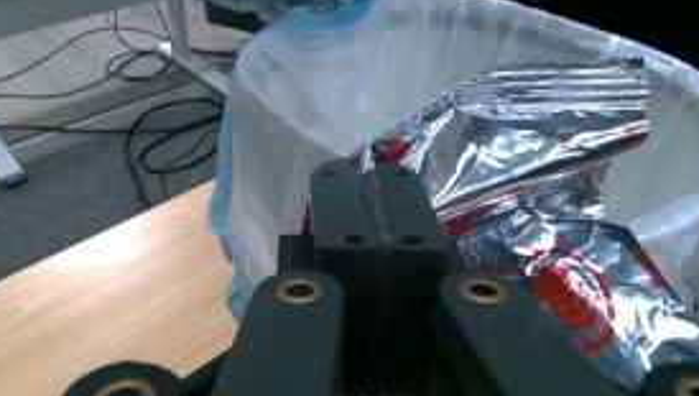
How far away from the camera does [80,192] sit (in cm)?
148.4

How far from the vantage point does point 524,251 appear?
115mm

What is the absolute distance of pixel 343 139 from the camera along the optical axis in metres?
0.316

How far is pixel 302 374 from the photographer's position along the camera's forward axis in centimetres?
6.2

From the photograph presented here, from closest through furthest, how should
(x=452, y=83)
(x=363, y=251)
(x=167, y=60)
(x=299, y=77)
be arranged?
(x=363, y=251), (x=299, y=77), (x=452, y=83), (x=167, y=60)

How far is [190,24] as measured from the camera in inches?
92.84

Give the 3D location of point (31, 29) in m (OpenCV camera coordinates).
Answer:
(-0.984, -0.521, 1.676)

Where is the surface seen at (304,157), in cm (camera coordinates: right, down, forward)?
(-1.7, -1.5, 20.7)

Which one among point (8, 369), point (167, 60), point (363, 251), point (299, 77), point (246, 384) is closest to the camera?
point (246, 384)

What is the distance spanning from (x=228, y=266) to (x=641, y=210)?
12.59 inches

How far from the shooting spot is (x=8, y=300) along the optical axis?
427 mm

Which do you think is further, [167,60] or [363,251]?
[167,60]

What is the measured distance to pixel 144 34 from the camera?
2273 millimetres

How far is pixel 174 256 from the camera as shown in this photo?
478 millimetres

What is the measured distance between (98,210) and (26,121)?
1.789ft

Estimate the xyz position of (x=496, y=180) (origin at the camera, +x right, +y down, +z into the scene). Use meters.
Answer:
(0.032, -0.004, 0.125)

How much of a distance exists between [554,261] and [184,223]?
44.5 cm

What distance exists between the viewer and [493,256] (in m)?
0.116

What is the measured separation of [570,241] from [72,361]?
0.385 metres

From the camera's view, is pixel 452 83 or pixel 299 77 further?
pixel 452 83

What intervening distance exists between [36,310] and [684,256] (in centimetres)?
43.4
